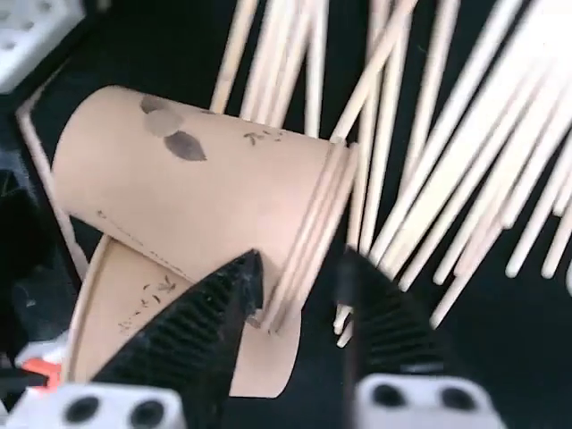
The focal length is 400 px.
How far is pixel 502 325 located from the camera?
0.746 ft

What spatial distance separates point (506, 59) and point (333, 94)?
72 millimetres

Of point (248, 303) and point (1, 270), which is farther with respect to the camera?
point (1, 270)

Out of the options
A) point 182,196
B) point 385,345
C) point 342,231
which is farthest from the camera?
point 342,231

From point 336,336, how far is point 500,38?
16.8cm

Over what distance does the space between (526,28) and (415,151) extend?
64 mm

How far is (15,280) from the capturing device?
20.0cm

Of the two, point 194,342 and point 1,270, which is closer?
point 194,342

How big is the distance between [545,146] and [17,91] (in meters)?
0.229

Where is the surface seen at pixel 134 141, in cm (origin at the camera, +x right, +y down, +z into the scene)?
(-5.9, -2.7, 14.7)

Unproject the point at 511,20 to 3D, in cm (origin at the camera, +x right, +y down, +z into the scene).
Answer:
(8.7, -7.8, 16.2)

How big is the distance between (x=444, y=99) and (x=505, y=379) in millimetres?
175

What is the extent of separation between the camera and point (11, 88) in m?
0.163

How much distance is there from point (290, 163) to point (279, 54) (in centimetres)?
5.5

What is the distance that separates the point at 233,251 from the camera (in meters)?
0.144

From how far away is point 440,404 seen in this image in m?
0.075

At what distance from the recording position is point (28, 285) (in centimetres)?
21.2

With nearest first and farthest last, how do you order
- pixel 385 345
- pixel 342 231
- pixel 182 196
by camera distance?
pixel 385 345 → pixel 182 196 → pixel 342 231

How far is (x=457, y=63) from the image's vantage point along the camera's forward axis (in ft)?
0.553

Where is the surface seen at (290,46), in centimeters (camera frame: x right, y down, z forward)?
(-0.2, -6.9, 16.5)

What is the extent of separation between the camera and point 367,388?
0.259ft

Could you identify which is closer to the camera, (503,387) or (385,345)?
(385,345)

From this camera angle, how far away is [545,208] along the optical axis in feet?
0.636
